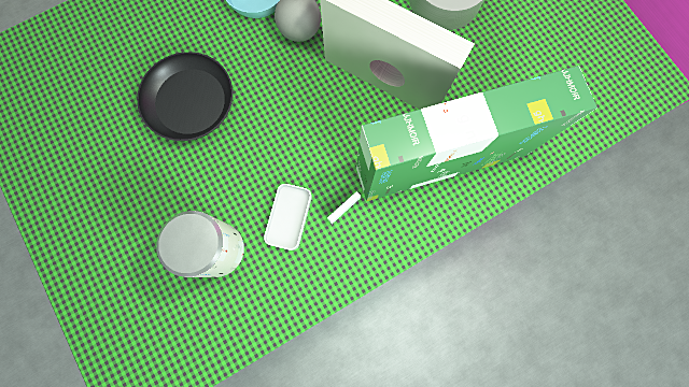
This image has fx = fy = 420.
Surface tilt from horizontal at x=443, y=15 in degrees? 90
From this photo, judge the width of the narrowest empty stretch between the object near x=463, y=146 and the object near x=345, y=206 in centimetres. 0.7
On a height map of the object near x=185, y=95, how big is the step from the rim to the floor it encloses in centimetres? 1.9
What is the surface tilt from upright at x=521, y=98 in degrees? 90
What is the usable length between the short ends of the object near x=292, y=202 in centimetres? 8.3
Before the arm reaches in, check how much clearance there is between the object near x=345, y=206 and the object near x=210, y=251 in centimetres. 11.8
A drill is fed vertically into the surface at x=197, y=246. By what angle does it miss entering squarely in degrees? 0
